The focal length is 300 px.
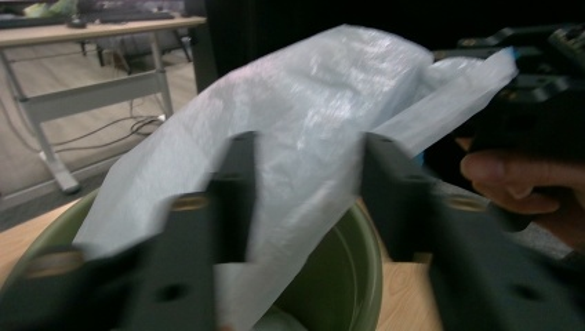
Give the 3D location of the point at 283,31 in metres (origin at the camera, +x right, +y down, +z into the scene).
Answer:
(-0.045, -0.705, 1.565)

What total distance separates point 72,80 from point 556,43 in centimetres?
359.1

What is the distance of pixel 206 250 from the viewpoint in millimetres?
61

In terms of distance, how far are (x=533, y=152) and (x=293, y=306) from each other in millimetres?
272

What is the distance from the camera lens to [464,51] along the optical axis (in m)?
0.151

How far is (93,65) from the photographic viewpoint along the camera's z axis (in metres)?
3.297

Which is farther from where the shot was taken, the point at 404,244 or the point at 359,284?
the point at 359,284

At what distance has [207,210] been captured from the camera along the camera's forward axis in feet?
0.240

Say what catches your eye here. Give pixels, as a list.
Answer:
- bag [297, 124]

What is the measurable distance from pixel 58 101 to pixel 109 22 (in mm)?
529

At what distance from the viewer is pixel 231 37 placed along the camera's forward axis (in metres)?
1.662

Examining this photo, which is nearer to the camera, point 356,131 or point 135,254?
point 135,254

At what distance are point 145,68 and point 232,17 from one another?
1.924 metres

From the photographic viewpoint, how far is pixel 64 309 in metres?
0.056

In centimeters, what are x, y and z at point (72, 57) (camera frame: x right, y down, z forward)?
(-261.6, -128.9, 353.3)

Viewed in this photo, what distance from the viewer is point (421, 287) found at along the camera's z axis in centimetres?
39.0

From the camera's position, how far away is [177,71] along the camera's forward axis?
10.699ft

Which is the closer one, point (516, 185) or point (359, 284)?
point (516, 185)
